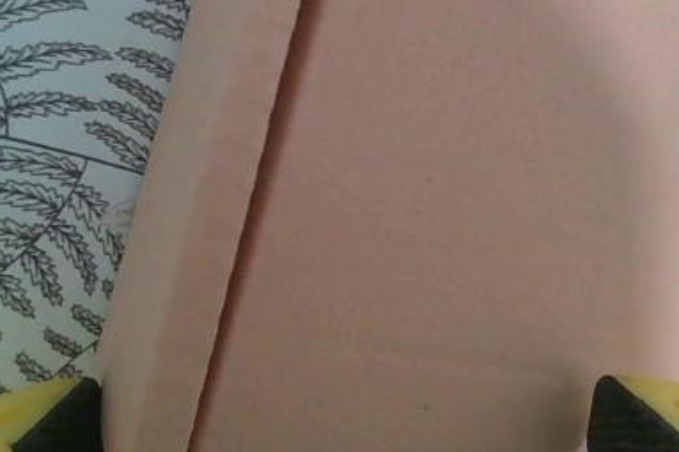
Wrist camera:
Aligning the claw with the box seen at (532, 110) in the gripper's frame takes 26 millimetres to the right and 35 millimetres up.
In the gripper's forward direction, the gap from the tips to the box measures 23 millimetres.
